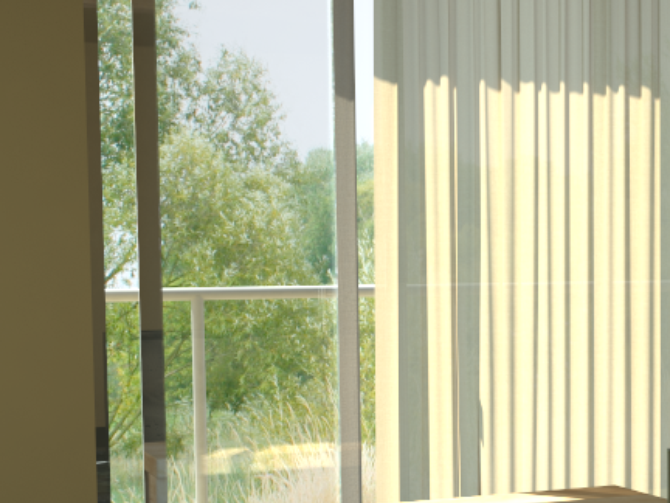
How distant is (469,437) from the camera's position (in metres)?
4.27

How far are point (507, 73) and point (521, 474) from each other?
4.15ft

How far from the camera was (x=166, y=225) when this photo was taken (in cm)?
420

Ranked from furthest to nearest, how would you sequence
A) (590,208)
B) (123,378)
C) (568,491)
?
(590,208)
(123,378)
(568,491)

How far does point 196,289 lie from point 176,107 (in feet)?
1.79

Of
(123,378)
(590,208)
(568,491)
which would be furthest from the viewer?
(590,208)

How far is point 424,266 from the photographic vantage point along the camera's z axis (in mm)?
4225

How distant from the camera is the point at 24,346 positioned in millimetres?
3897

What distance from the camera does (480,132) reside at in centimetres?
430

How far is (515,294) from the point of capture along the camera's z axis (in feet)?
14.2

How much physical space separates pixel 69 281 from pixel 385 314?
36.8 inches

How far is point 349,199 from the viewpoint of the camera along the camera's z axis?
4376 millimetres

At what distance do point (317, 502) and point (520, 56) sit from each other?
1545 mm

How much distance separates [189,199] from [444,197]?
2.54ft

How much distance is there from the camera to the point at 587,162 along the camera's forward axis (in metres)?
4.43

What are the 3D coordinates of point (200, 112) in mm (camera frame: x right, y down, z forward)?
(-400, -415, 4242)

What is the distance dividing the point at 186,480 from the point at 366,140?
1.21m

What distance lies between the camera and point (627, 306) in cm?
445

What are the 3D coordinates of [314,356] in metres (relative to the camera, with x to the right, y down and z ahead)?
(-0.06, 0.33, 4.33)

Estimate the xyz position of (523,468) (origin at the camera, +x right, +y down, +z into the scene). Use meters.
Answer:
(0.60, 0.69, 4.34)

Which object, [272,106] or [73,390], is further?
[272,106]

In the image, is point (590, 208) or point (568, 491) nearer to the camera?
point (568, 491)
